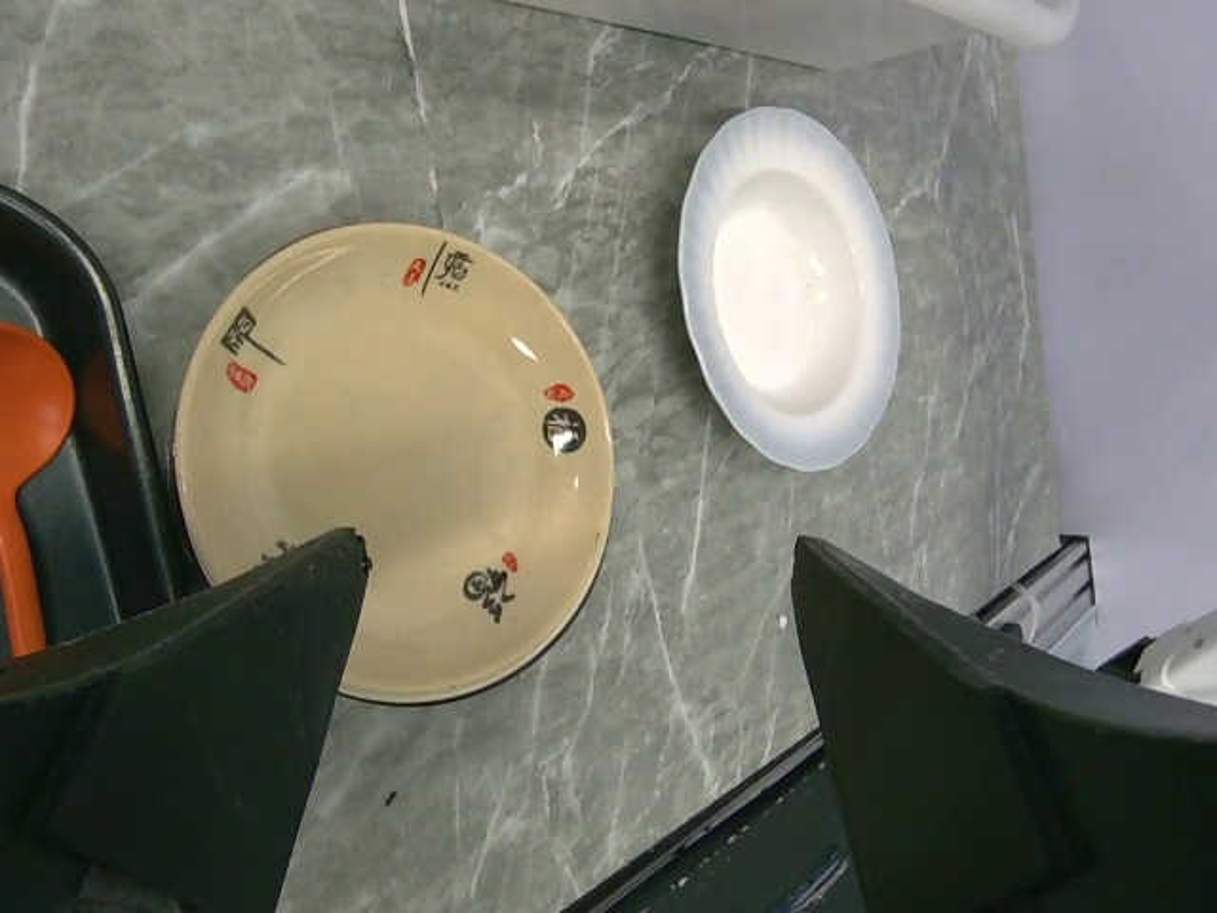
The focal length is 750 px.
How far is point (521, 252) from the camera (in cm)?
31.2
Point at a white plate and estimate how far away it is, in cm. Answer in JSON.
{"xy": [788, 267], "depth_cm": 41.3}
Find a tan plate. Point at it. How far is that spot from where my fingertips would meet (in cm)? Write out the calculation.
Where the fingertips would meet: pixel (576, 549), depth ~ 14.9 cm
Tan plate: pixel (386, 385), depth ~ 25.1 cm
Forward = object depth - fingertip depth = 25.1 - 14.9 = 10.2 cm
Right of the fingertips ~ -6.8 cm
Down from the fingertips ~ -4.3 cm
Straight-line distance = sqrt(forward**2 + right**2 + down**2) = sqrt(10.2**2 + (-6.8)**2 + (-4.3)**2) = 13.0 cm
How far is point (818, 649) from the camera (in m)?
0.129
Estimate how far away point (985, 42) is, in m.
0.607
